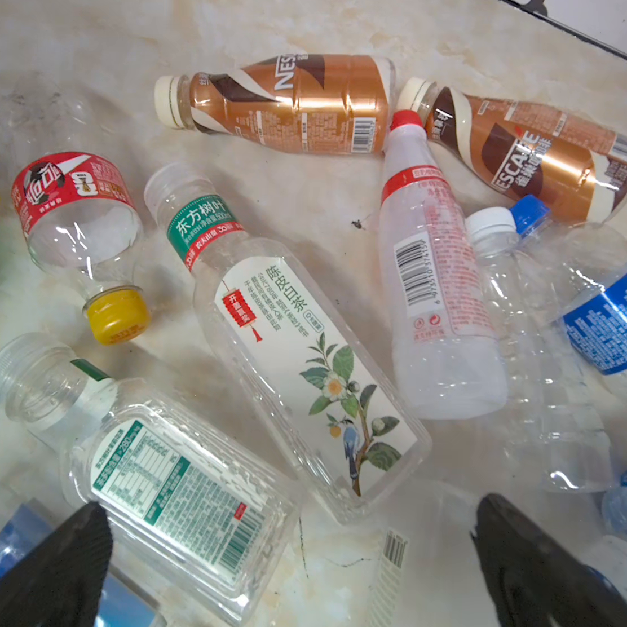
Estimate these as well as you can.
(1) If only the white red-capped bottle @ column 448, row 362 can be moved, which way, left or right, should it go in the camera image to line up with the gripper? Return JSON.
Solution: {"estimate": "left"}
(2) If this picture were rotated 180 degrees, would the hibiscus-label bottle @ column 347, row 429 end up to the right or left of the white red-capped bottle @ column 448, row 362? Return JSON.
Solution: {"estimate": "right"}
